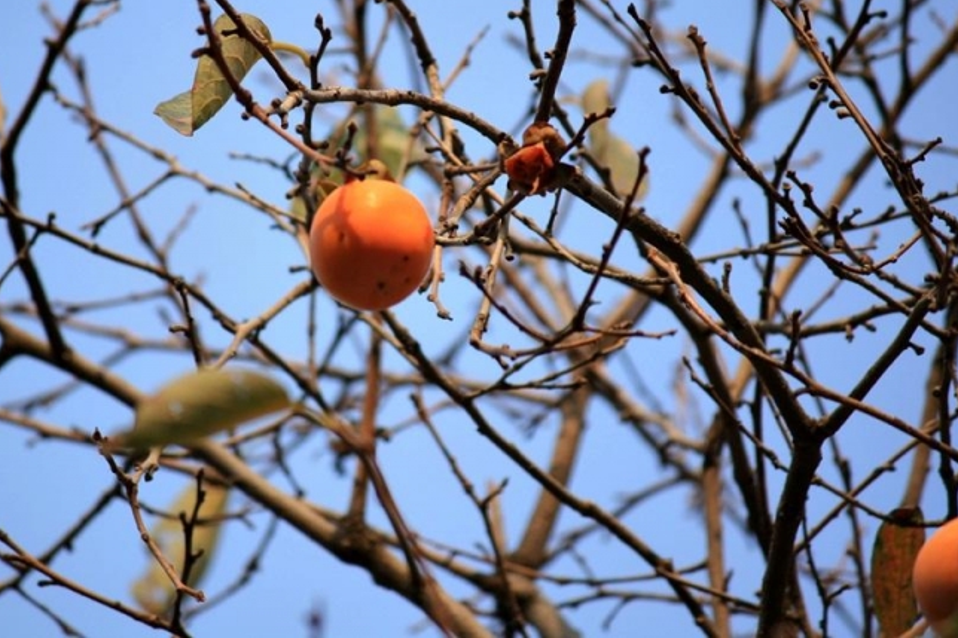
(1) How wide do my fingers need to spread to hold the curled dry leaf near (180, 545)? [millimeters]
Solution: 35 millimeters.
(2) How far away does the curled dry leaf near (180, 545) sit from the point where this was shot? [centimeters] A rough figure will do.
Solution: 89 centimeters.
